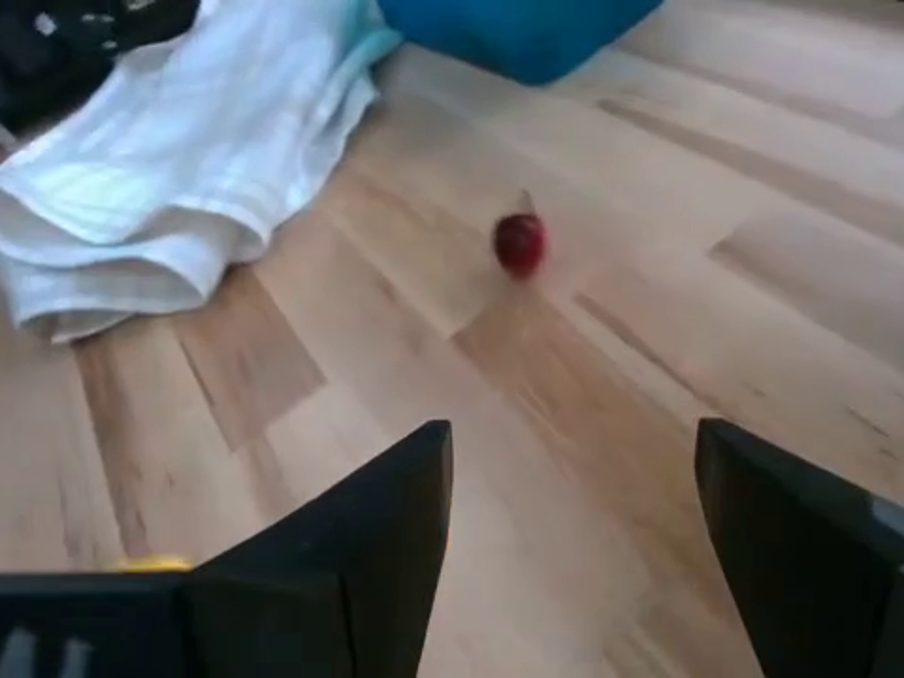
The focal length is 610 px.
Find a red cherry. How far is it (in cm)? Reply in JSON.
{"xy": [518, 238], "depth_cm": 23.0}
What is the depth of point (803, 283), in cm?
20.8
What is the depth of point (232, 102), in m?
0.354
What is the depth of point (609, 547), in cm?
16.9
